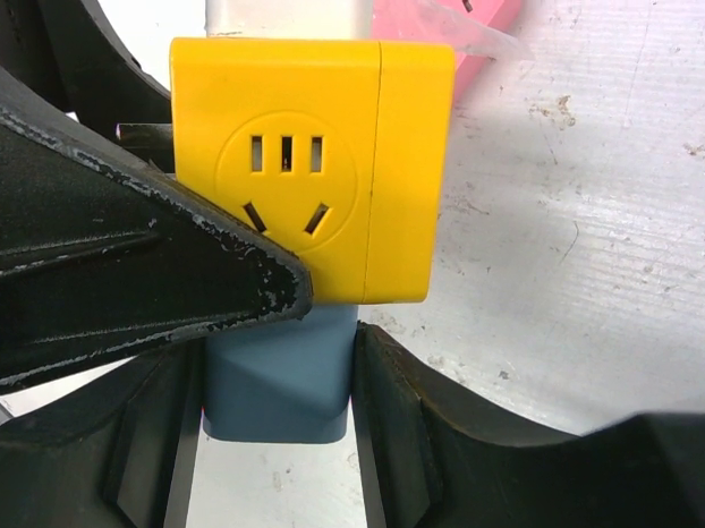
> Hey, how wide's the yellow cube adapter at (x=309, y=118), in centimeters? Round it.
Around 6 cm.
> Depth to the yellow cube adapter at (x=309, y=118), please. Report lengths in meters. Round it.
Around 0.10 m.
